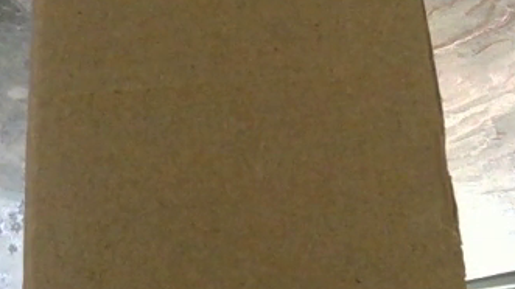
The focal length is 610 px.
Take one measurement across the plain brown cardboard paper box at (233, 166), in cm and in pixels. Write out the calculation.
Physical size ≈ 5.0 cm
Edge pixels: (28, 166), (445, 166)
Apparent size = 445 - 28 = 417 px
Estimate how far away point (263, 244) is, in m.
0.069
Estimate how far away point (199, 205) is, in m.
0.070
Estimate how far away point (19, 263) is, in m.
0.834
